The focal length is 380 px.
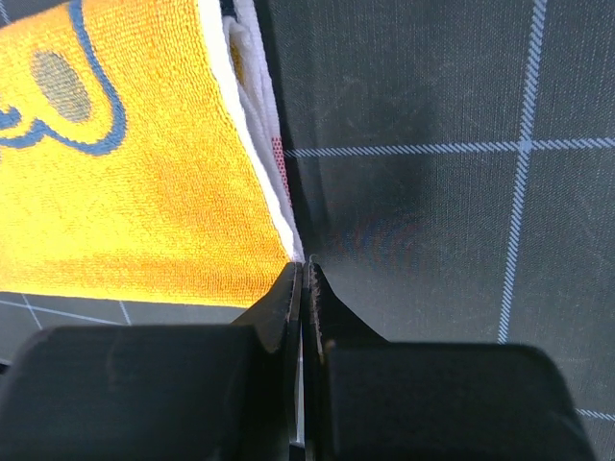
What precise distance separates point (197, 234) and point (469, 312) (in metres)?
0.118

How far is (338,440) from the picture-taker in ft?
0.099

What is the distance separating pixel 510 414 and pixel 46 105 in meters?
0.191

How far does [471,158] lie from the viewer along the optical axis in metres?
0.124

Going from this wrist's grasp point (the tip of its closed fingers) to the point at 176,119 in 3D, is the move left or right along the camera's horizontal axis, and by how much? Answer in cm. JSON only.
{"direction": "left", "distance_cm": 4.7}

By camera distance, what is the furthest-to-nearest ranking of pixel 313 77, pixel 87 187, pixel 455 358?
pixel 87 187, pixel 313 77, pixel 455 358

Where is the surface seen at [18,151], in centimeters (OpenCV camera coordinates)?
(-13.9, -3.8, 17.8)

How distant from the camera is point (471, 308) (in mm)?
147

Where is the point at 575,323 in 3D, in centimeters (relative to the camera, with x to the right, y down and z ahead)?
(9.6, 3.4, 13.4)

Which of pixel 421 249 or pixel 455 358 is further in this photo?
pixel 421 249

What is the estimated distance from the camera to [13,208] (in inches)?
7.93

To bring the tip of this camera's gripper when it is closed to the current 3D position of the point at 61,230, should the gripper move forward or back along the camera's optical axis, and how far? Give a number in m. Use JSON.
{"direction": "forward", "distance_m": 0.047}

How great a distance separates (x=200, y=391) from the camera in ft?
0.102

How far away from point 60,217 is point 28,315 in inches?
5.96

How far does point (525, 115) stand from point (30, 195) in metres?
0.224

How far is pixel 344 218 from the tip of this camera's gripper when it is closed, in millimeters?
28

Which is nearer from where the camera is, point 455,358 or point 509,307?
point 455,358

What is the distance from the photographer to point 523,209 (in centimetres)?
12.4

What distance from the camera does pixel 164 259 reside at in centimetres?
18.0

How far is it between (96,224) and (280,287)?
0.120 meters

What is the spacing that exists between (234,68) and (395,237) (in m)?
0.084

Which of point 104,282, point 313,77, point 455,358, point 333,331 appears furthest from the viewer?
point 104,282

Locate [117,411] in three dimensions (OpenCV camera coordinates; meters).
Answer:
(-0.015, 0.015, 0.030)

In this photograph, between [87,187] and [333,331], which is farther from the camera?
[87,187]

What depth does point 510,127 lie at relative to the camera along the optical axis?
115 mm

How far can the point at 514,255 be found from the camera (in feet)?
0.434

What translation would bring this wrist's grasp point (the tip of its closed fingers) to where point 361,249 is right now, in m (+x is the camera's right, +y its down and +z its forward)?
(0.024, -0.010, 0.005)
